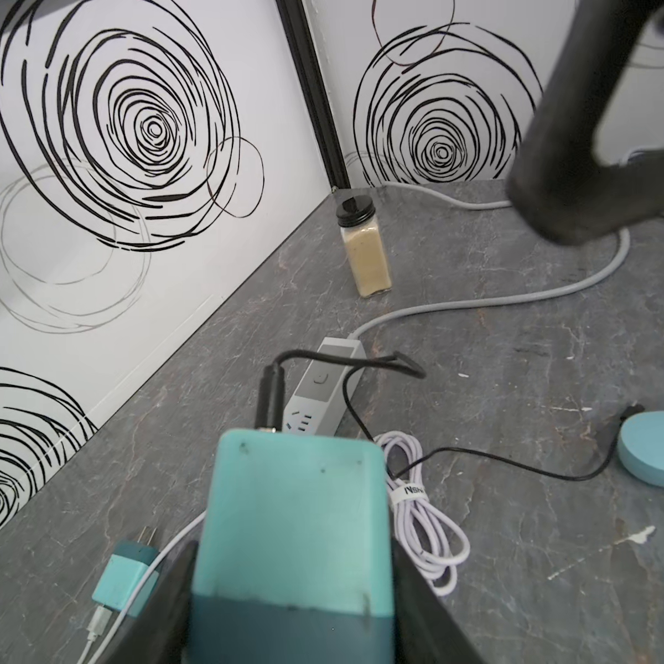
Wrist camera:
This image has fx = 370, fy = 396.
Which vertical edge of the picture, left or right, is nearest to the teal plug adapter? left
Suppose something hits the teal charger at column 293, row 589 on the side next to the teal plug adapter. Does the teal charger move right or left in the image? right
